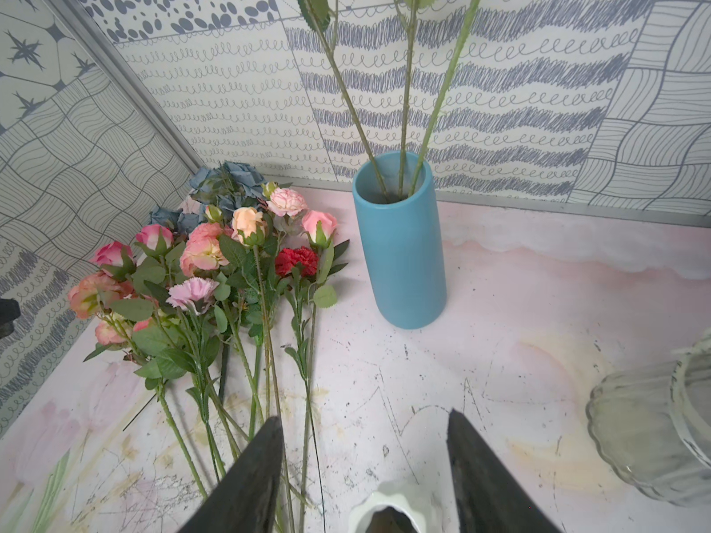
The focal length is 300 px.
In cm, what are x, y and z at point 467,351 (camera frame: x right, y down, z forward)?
(14.3, 10.0, 37.8)

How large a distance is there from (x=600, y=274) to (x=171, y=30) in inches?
28.68

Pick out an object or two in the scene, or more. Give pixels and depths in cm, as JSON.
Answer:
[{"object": "blue vase", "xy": [399, 249], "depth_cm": 27.6}, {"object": "red carnation", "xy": [297, 260], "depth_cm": 44.8}, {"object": "white ribbed vase", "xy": [394, 501], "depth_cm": 17.4}]

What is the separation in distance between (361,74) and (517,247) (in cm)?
32.6

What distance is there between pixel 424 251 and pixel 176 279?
390 millimetres

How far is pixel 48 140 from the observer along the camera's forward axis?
0.515m

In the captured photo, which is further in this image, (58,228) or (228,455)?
(58,228)

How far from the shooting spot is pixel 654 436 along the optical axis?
0.224 m

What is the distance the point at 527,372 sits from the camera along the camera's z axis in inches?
13.78

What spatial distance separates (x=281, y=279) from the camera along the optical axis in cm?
45.1

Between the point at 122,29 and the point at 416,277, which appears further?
the point at 122,29

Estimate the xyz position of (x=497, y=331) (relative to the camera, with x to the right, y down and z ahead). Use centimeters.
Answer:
(18.3, 7.8, 38.1)

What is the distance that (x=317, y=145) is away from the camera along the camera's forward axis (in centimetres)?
56.6

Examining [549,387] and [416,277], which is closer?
[416,277]

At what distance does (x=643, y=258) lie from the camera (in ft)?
1.256

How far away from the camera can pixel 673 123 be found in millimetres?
336

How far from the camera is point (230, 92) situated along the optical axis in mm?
541

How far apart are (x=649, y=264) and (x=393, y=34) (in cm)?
42.9
